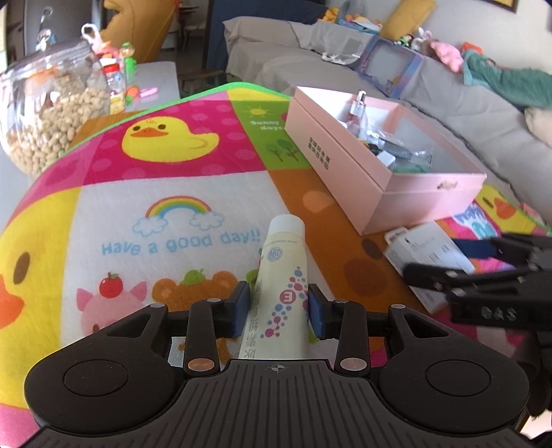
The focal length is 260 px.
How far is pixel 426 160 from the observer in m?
0.328

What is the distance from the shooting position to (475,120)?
741 millimetres

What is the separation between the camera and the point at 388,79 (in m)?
1.041

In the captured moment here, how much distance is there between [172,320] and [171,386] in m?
0.041

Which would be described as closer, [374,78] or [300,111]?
[300,111]

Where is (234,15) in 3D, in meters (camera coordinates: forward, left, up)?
(1.514, 0.329, 1.678)

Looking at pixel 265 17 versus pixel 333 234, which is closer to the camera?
pixel 333 234

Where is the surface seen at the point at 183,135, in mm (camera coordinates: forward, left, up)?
(296, 117, 116)

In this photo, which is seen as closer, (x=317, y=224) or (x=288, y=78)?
(x=317, y=224)

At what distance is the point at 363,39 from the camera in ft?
3.956

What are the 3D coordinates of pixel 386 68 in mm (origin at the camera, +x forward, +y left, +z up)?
(1054, -567, 814)

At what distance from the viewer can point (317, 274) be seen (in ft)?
0.627

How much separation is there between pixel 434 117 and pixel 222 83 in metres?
1.451

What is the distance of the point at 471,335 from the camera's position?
0.168m

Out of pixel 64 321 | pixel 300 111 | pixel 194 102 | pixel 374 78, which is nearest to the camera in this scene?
pixel 64 321

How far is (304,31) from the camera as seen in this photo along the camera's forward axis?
159.2cm

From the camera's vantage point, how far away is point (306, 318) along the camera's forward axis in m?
0.126

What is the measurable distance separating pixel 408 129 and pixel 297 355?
39.2cm

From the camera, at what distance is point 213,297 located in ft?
0.535

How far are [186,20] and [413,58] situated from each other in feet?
11.307

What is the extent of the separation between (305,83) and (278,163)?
807mm

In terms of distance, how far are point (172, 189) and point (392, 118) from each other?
1.190 ft

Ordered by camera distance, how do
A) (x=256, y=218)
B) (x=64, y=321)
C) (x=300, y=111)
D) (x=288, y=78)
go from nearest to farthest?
(x=64, y=321), (x=256, y=218), (x=300, y=111), (x=288, y=78)
